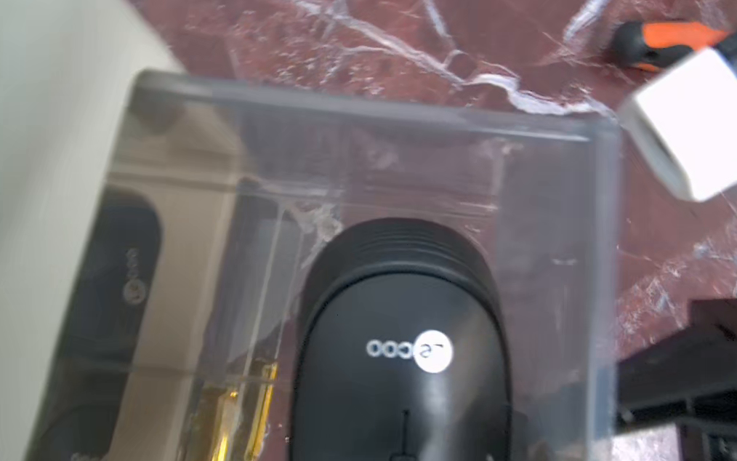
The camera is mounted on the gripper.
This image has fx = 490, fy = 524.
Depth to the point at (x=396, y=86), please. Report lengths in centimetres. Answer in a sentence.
The distance between the lens and the point at (x=396, y=86) is 33.3 centimetres.

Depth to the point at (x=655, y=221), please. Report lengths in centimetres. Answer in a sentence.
The distance between the lens and the point at (x=655, y=221) is 31.8 centimetres.

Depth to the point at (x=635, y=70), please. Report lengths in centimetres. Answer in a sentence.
The distance between the lens and the point at (x=635, y=70) is 33.1 centimetres.

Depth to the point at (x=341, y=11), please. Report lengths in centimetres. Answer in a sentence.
The distance between the lens and the point at (x=341, y=11) is 34.1 centimetres.

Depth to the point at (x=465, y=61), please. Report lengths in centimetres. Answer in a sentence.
The distance between the lens and the point at (x=465, y=61) is 33.4 centimetres.

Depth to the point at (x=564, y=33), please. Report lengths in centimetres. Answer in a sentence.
The distance between the lens and the point at (x=564, y=33) is 33.6 centimetres.

